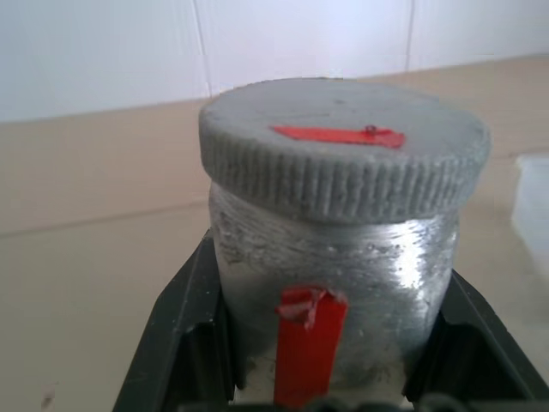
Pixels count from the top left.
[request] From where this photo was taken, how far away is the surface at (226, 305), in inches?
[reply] 2.5 inches
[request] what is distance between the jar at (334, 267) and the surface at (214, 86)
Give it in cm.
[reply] 56.8 centimeters
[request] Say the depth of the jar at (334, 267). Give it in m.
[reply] 0.053 meters
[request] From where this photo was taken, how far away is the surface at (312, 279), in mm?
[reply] 53 millimeters
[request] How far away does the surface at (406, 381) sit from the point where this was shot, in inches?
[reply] 2.6 inches
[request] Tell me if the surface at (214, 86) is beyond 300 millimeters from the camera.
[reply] yes
